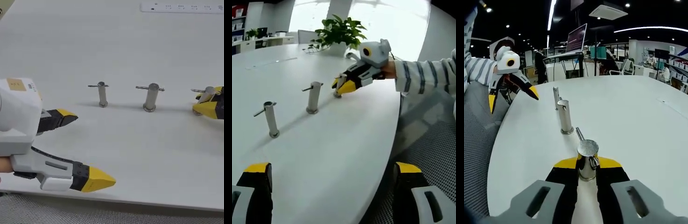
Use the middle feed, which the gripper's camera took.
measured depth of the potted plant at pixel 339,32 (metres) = 0.73
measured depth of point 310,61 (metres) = 0.54
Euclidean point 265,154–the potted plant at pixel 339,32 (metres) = 0.91
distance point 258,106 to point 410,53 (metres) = 2.58
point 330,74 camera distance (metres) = 0.45
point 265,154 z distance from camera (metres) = 0.13
